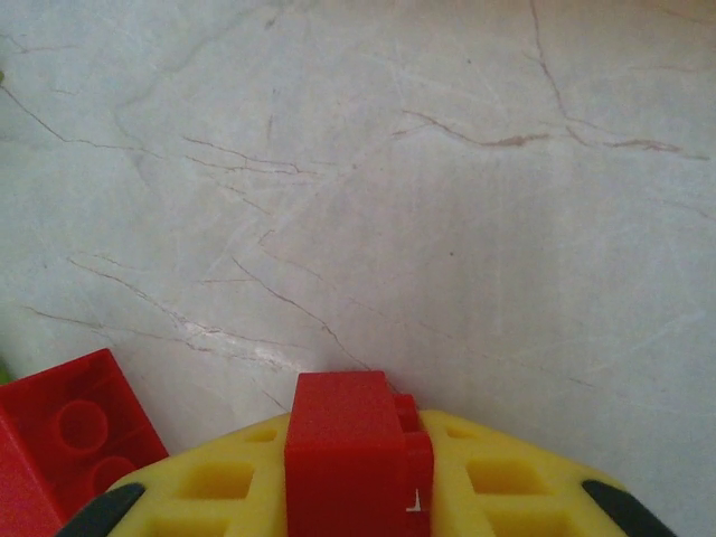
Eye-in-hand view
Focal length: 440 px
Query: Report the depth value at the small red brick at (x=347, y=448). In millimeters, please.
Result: About 68 mm
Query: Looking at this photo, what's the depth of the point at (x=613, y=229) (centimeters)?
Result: About 8.4 cm
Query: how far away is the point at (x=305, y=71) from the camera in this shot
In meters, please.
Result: About 0.096 m
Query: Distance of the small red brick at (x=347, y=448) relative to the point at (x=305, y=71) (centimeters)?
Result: About 7.7 cm
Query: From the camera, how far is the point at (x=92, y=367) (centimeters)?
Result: About 11.1 cm
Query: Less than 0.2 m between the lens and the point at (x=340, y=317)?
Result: Yes
